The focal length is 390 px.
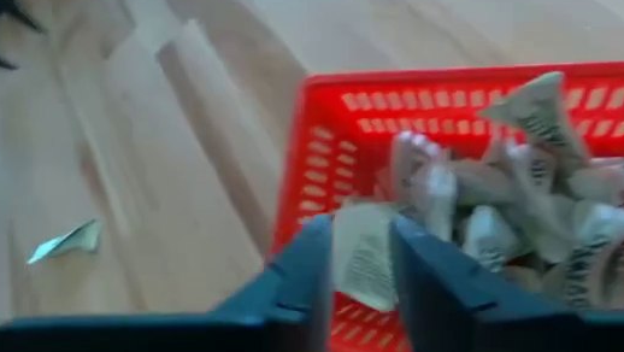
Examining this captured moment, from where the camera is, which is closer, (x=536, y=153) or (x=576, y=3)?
(x=536, y=153)

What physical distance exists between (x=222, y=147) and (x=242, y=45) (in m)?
0.074

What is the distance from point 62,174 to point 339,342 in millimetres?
289

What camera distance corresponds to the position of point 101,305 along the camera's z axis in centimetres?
28.0

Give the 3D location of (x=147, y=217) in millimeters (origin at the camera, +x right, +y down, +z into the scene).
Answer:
(-114, 29, 279)

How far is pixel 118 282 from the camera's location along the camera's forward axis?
10.93 inches

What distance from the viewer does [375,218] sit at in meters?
0.187

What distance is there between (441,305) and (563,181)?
12.0 cm

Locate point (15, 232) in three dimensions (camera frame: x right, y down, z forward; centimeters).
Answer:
(-25.0, 4.7, 34.0)

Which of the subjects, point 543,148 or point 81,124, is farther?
point 81,124

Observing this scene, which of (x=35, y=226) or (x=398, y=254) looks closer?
(x=398, y=254)

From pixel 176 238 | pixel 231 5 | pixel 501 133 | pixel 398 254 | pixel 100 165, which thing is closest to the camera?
pixel 398 254

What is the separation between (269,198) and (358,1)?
0.134 meters

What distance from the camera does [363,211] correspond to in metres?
0.190

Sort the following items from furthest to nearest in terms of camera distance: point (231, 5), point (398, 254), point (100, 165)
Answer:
1. point (100, 165)
2. point (231, 5)
3. point (398, 254)

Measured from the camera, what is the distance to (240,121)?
0.855ft

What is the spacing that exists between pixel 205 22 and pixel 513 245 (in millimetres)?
257

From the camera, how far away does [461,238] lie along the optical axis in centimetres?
16.4

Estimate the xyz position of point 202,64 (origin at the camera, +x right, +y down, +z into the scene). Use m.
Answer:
(-0.079, -0.081, 0.286)

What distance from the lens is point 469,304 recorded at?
0.060 meters

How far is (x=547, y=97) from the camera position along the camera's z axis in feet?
0.443

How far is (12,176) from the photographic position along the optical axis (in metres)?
0.359

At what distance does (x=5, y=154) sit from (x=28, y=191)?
58 millimetres
